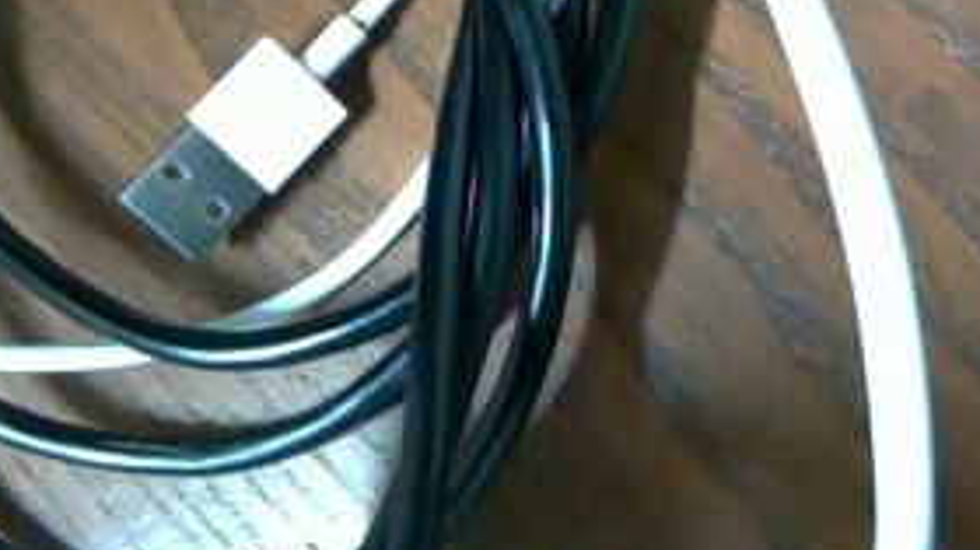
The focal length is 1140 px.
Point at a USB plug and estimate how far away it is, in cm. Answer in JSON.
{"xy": [271, 113], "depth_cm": 13.9}
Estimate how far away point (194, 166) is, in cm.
13.9
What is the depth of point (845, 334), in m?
0.122
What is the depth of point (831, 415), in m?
0.121
